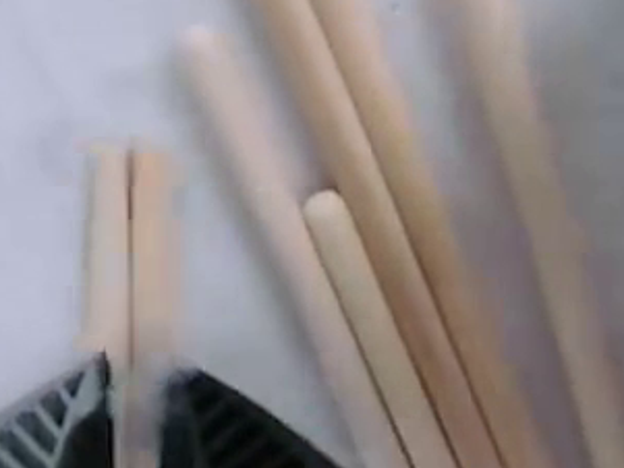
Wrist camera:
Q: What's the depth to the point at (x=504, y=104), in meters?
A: 0.117m.
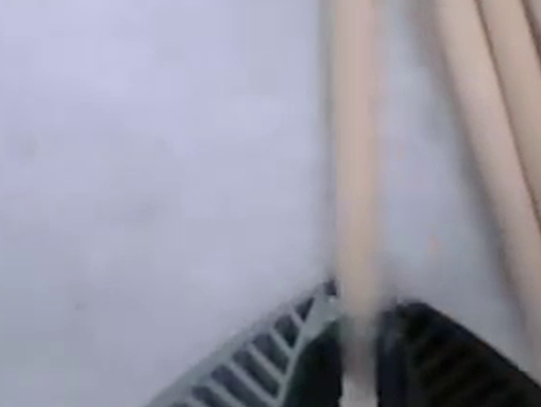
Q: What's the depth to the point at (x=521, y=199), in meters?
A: 0.108m.
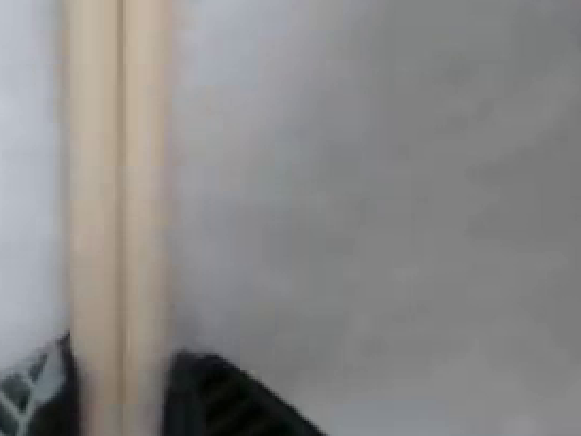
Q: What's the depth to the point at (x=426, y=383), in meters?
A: 0.124m.
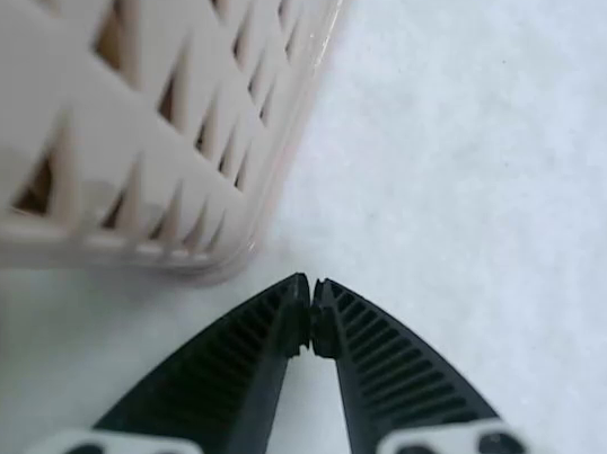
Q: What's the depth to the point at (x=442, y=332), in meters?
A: 0.134m.
